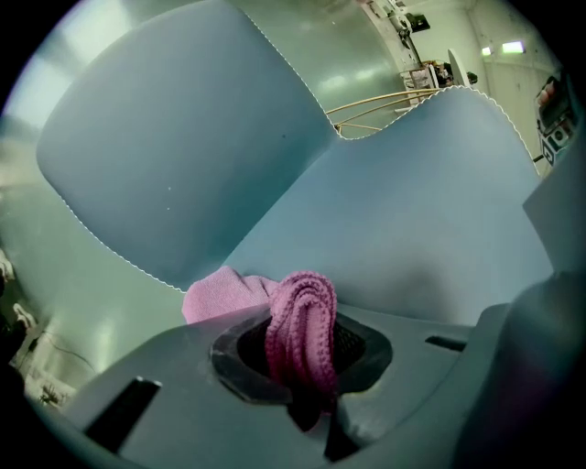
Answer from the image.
point <235, 151> observed depth ... 5.7 inches
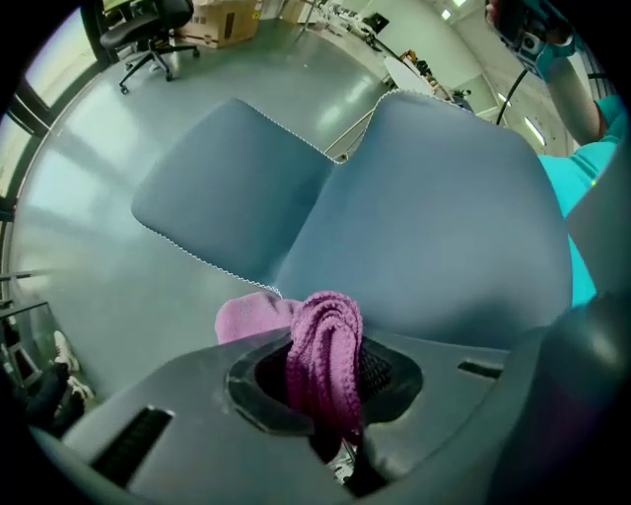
point <269, 166> observed depth ... 11.9 inches
